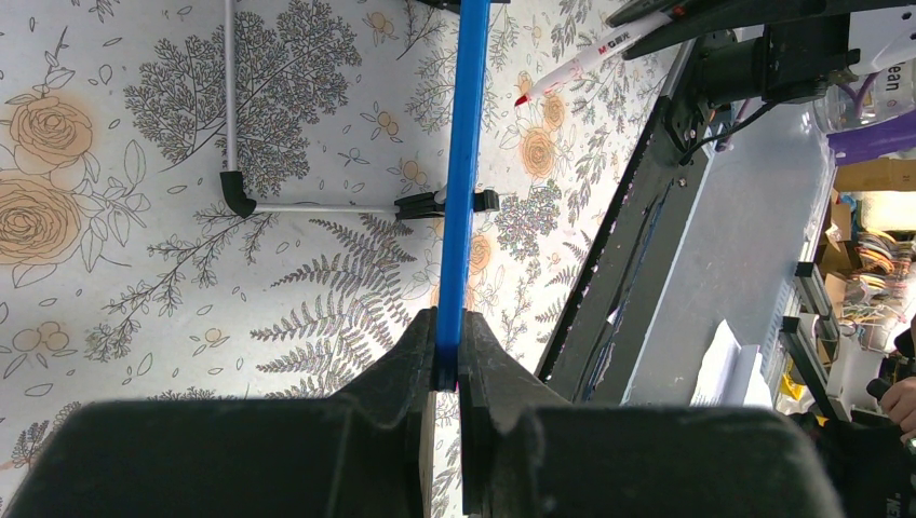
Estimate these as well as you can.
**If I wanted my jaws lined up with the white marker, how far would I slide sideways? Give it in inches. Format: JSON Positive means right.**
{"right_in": 3.2}

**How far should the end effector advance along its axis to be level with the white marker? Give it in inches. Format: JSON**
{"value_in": 5.5}

